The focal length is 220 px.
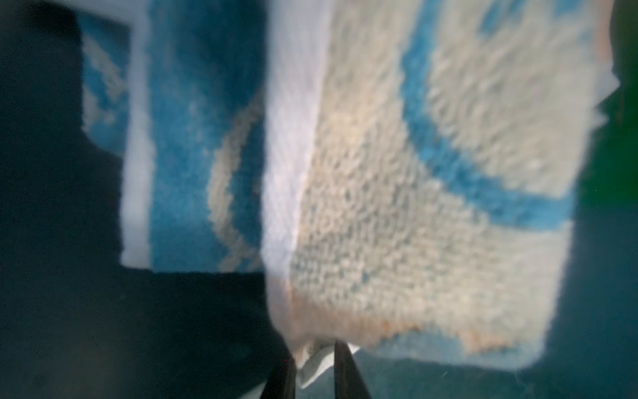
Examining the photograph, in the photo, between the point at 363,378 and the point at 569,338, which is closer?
the point at 363,378

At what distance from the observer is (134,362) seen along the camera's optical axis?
0.250 ft

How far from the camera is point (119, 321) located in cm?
7.3

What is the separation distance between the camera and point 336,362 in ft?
0.252

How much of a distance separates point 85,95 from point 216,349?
3.46 inches

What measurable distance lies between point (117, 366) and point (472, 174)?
0.391 feet

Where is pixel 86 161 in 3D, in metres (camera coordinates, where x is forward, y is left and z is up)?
(0.066, 0.068, 0.012)

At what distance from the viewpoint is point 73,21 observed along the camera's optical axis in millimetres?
60

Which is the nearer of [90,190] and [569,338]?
[90,190]

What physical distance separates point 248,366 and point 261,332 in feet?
0.047

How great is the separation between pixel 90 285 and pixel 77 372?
0.028 m

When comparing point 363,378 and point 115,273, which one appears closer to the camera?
point 115,273

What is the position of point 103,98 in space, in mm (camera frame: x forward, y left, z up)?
(63, 60, 28)

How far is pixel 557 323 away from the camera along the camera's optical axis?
180 mm

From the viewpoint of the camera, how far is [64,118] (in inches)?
2.47

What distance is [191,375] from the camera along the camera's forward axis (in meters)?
0.084

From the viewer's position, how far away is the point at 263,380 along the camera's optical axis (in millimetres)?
94
